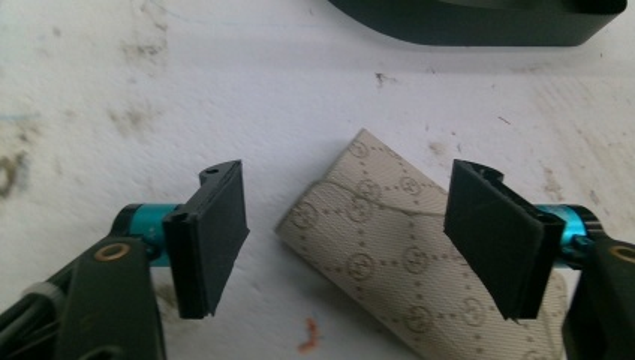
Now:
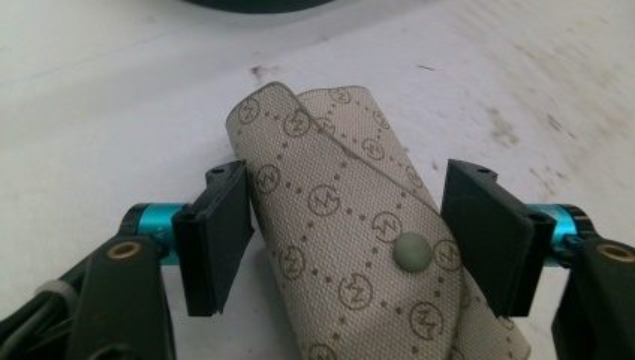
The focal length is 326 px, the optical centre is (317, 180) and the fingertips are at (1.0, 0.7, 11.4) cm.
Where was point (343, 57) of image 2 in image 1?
[444, 90]
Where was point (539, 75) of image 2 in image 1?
[591, 158]
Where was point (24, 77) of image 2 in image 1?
[217, 22]
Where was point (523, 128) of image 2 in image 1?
[569, 192]
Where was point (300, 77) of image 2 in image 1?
[410, 92]
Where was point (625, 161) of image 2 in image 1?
out of view
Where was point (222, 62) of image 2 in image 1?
[355, 61]
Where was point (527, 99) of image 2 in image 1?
[577, 172]
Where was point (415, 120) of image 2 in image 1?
[488, 155]
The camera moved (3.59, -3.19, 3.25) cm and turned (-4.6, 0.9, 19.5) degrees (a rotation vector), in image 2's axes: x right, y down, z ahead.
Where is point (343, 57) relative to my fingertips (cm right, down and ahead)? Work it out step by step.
Match in image 1: (444, 90)
Lens distortion: small
Without the rotation = (444, 90) rotated by (4.6, -0.9, -19.5) degrees = (399, 24)
Shift in x = 399 − 343 = 56 px
Pixels from centre = 399 − 317 = 82 px
Depth = (focal length × move right − pixels from centre × move ahead) / shift = (326 × 3.59 − 82 × 3.25) / 56 = (1170.34 − 266.5) / 56 = 903.84 / 56 = 16.1 cm
Right of the camera = (x − centre x) × depth / focal length = (343 − 317) × 16.1 / 326 = 1.3 cm
Down from the camera = (y − centre y) × depth / focal length = (57 − 180) × 16.1 / 326 = -6.1 cm
Offset = (right, down, depth) − fingertips = (1.3, -6.1, 16.1) − (1.0, 0.7, 11.4) = (0.3, -6.8, 4.7) cm
Is that point where the fingertips would close? no
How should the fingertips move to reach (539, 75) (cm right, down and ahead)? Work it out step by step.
Match in image 1: (591, 158)
Lens distortion: small
Without the rotation = (591, 158) rotated by (4.6, -0.9, -19.5) degrees = (560, 42)
Shift in y = 42 − 75 = -33 px
Pixels from centre = 42 − 180 = -138 px
Depth = (focal length × move down − pixels from centre × move ahead) / shift = (326 × (-3.19) − (-138) × 3.25) / (-33) = (-1039.94 − (-448.5)) / (-33) = -591.44 / (-33) = 17.9 cm
Right of the camera = (x − centre x) × depth / focal length = (539 − 317) × 17.9 / 326 = 12.2 cm
Down from the camera = (y − centre y) × depth / focal length = (75 − 180) × 17.9 / 326 = -5.8 cm
Offset = (right, down, depth) − fingertips = (12.2, -5.8, 17.9) − (1.0, 0.7, 11.4) = (11.2, -6.5, 6.5) cm
Is that point where the fingertips would close? no
